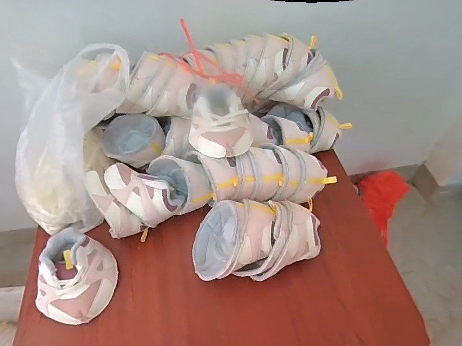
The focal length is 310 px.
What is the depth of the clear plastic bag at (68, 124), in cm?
49.8
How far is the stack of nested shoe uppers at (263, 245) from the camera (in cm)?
46.9
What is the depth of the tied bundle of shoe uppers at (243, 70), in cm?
55.6
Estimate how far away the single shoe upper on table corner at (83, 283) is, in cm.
45.7
